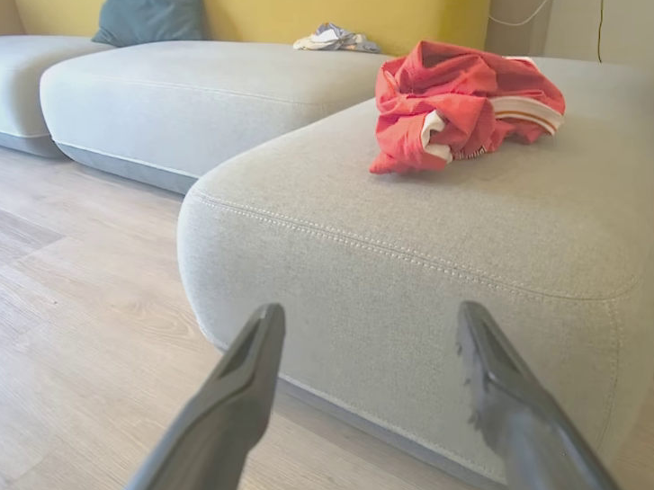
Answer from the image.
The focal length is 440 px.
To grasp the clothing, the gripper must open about 0.118 m.
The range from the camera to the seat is 0.411 m.
